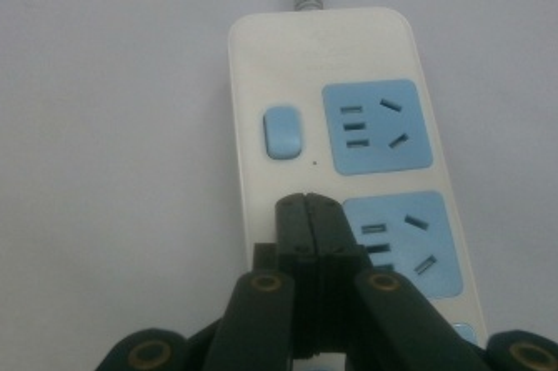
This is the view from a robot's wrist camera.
> Using depth, how far is the strip at (320, 67) from the blue switch at (282, 130)? Give it in centimetres. Leave out the unit.
3.0
> Give me the width of the blue switch, please. Give it in centimetres. Leave out the unit.
1.2
> How far is the socket from where the picture was taken? Give it in centimetres. Leave out the unit.
11.5
